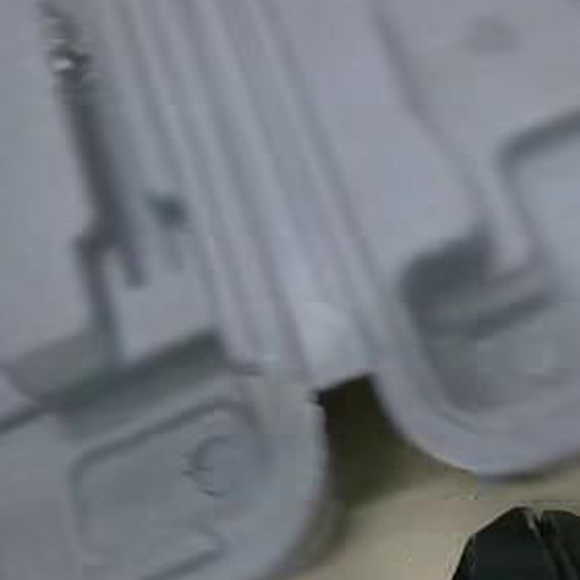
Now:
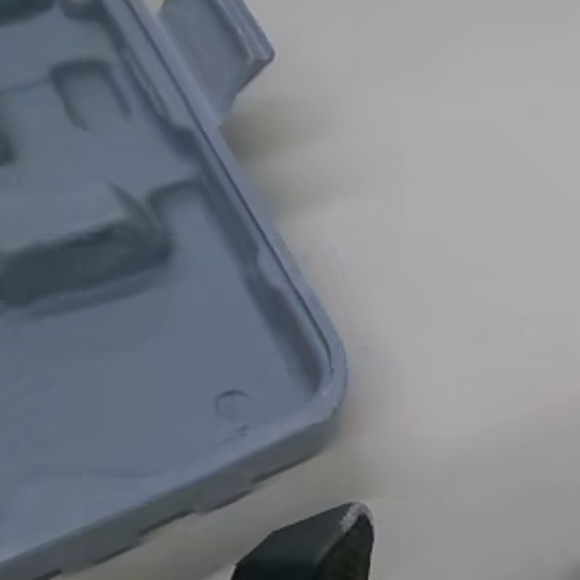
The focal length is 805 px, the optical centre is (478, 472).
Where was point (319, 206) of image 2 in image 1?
out of view
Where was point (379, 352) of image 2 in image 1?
out of view
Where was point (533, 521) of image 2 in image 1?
out of view
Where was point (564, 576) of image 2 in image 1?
out of view
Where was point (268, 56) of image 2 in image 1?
out of view
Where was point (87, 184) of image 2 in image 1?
out of view
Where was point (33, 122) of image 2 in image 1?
out of view
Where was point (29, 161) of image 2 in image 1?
out of view
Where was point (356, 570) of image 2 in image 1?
on the gripper
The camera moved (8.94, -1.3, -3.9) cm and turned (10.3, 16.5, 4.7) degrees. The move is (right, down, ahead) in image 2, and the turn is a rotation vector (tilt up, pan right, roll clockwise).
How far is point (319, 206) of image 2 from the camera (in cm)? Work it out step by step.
In image 1: out of view, so can't triangulate
Depth ≈ 19.9 cm
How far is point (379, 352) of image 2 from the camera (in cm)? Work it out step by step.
In image 1: out of view, so can't triangulate
Depth ≈ 18.4 cm
